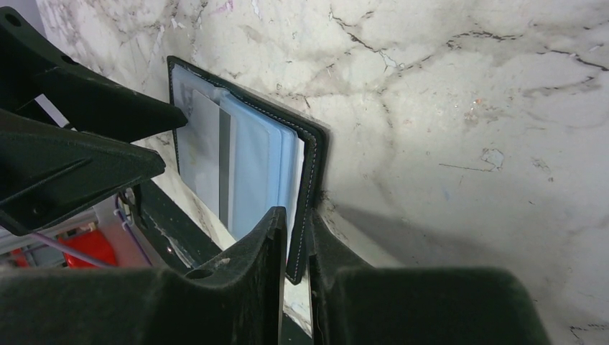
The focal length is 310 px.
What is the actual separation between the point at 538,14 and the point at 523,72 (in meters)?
0.014

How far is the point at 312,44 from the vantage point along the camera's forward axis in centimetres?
13.6

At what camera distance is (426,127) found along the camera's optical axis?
0.112 m

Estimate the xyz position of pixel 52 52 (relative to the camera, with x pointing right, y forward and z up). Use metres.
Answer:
(-0.162, 0.197, 0.078)

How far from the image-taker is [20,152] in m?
0.156

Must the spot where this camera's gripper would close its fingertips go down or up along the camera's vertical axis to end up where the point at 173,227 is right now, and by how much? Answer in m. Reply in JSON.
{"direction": "down", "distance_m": 0.041}

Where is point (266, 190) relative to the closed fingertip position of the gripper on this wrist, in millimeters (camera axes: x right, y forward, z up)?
(-17, 29, 10)

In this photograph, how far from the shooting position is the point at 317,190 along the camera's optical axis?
16.0 cm

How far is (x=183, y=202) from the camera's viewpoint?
1.004 ft

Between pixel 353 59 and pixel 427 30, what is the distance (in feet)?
0.101

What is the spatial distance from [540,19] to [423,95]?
1.46 inches

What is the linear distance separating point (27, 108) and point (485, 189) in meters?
0.261

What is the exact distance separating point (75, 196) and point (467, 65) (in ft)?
0.675

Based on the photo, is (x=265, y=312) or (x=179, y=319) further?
(x=265, y=312)

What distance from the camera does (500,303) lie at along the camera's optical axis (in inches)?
1.22

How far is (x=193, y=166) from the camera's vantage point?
0.240 metres

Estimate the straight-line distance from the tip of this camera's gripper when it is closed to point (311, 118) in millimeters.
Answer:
46

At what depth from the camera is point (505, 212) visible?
0.101 m

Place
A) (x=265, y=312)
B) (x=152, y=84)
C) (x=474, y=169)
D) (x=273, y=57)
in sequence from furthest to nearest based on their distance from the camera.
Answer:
(x=152, y=84)
(x=273, y=57)
(x=474, y=169)
(x=265, y=312)

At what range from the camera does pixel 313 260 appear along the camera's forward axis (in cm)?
8.5

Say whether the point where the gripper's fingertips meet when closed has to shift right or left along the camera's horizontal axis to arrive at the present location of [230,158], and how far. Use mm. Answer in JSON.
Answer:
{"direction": "left", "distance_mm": 43}

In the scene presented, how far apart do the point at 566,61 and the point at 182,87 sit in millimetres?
210

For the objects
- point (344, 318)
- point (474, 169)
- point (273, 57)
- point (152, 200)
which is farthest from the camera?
point (152, 200)

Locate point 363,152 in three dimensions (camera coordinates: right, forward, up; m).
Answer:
(0.024, 0.135, 0.009)

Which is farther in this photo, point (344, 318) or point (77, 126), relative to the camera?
point (77, 126)

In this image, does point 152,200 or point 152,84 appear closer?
point 152,84

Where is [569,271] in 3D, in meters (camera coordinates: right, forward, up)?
(0.080, 0.094, -0.029)
